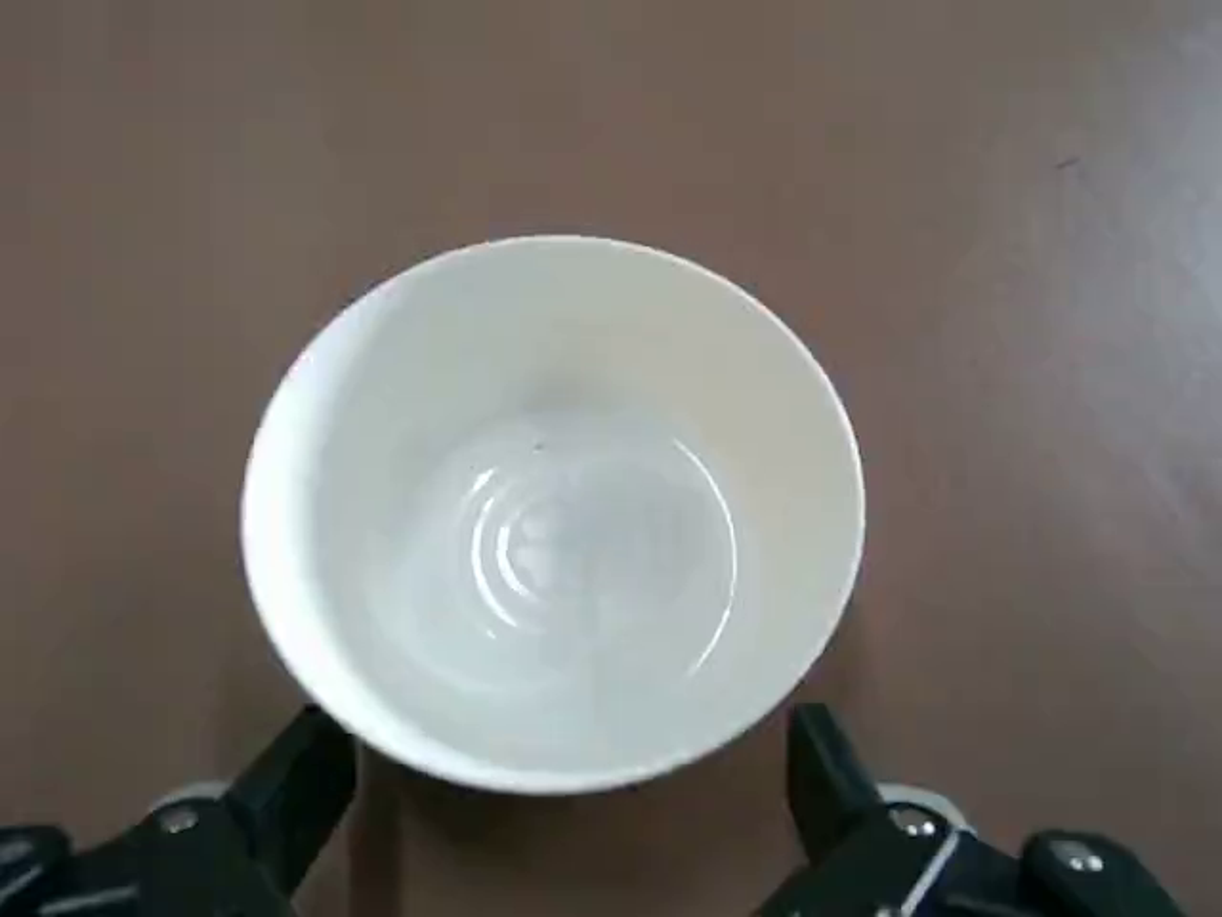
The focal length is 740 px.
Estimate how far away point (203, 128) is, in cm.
25.1
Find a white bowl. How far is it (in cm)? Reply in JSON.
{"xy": [554, 520], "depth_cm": 18.3}
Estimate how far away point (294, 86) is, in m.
0.262
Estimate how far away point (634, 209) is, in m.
0.240
